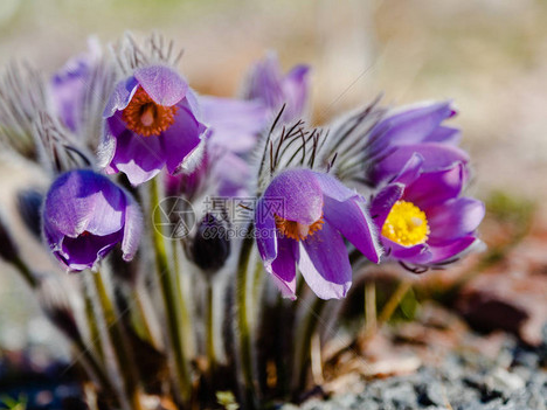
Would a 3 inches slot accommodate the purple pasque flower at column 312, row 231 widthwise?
yes
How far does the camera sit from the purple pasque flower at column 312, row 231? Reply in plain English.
The purple pasque flower at column 312, row 231 has a depth from the camera of 14 inches.
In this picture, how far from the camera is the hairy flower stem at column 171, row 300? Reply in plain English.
From the viewpoint of this photo, the hairy flower stem at column 171, row 300 is 15 inches away.
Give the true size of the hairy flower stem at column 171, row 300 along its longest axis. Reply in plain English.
From one end to the other, the hairy flower stem at column 171, row 300 is roughly 4 inches.
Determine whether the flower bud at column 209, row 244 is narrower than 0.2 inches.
no
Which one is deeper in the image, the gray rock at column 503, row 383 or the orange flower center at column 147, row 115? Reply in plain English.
Between the orange flower center at column 147, row 115 and the gray rock at column 503, row 383, the greater distance from the camera belongs to the gray rock.
